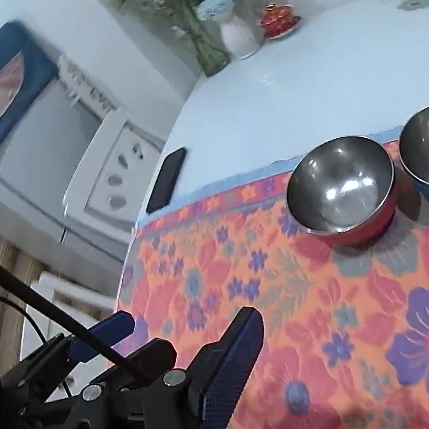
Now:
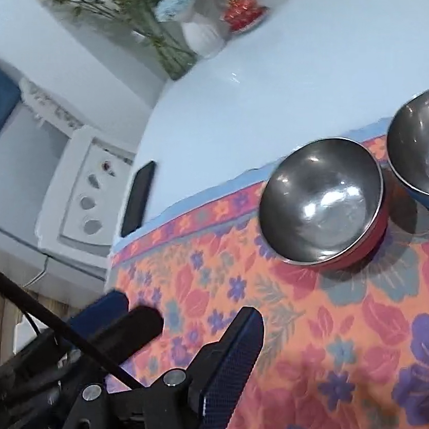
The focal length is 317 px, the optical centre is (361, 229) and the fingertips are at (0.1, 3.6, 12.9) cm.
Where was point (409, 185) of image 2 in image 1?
[414, 176]
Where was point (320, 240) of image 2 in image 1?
[337, 219]
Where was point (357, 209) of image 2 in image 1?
[370, 196]
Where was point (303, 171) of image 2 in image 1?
[329, 160]
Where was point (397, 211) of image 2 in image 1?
[404, 201]
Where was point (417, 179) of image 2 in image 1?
[422, 174]
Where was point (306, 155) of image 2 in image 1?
[333, 147]
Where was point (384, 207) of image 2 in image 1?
[393, 195]
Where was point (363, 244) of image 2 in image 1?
[372, 223]
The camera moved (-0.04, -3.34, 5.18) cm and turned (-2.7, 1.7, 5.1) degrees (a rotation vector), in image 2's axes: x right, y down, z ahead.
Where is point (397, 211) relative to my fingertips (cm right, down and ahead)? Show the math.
In image 1: (404, 201)
Lens distortion: small
With the camera's turn undone = (404, 201) rotated by (2.7, -1.7, -5.1) degrees = (391, 183)
Parallax in y = 183 - 211 = -28 px
Pixels from centre = 183 - 229 = -46 px
Depth = (focal length * move down - pixels from centre * move ahead) / parallax = (317 * (-3.34) - (-46) * 5.18) / (-28) = (-1058.78 - (-238.28)) / (-28) = -820.5 / (-28) = 29.3 cm
Right of the camera = (x - centre x) * depth / focal length = (397 - 361) * 29.3 / 317 = 3.3 cm
Down from the camera = (y - centre y) * depth / focal length = (211 - 229) * 29.3 / 317 = -1.7 cm
From the fingertips = (right, down, depth) - fingertips = (3.3, -1.7, 29.3) - (0.1, 3.6, 12.9) = (3.2, -5.3, 16.4) cm
Between the fingers? no
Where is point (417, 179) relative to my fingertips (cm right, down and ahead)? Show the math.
In image 1: (422, 174)
Lens distortion: small
With the camera's turn undone = (422, 174) rotated by (2.7, -1.7, -5.1) degrees = (407, 154)
Parallax in y = 154 - 179 = -25 px
Pixels from centre = 154 - 229 = -75 px
Depth = (focal length * move down - pixels from centre * move ahead) / parallax = (317 * (-3.34) - (-75) * 5.18) / (-25) = (-1058.78 - (-388.5)) / (-25) = -670.28 / (-25) = 26.8 cm
Right of the camera ~ 4.9 cm
Down from the camera ~ -4.4 cm
From the fingertips = (right, down, depth) - fingertips = (4.9, -4.4, 26.8) - (0.1, 3.6, 12.9) = (4.8, -8.0, 13.9) cm
Between the fingers? no
